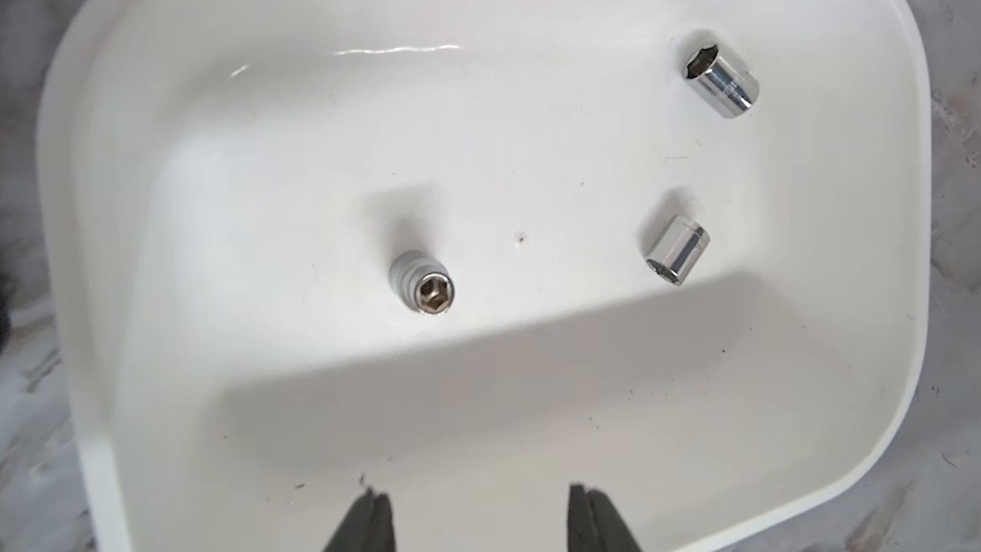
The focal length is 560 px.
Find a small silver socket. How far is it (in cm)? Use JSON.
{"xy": [673, 255], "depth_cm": 21.3}
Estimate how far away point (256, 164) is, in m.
0.17
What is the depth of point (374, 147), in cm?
18.2
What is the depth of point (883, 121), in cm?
18.8
